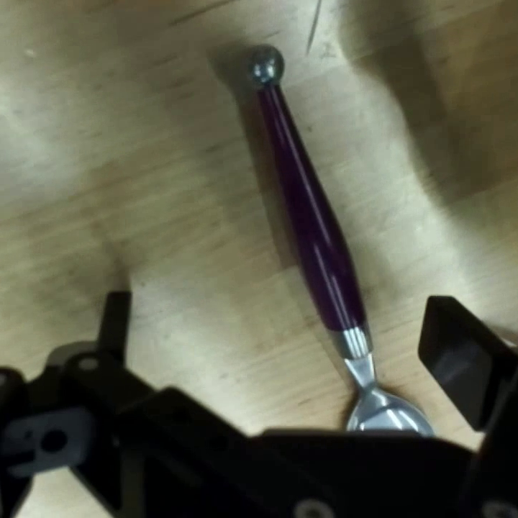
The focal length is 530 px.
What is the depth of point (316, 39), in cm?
14.2
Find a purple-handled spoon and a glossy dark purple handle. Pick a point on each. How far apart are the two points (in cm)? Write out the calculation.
Purple-handled spoon: pixel (385, 412), depth ≈ 17.7 cm
Glossy dark purple handle: pixel (328, 268), depth ≈ 15.3 cm
Offset across the image ≈ 5.5 cm
Depth offset = 17.7 − 15.3 = 2.4 cm
Total distance = √(offset across the image² + depth offset²) = √(5.5² + 2.4²) = 6.0 cm
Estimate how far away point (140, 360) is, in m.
0.169
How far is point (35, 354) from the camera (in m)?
0.164
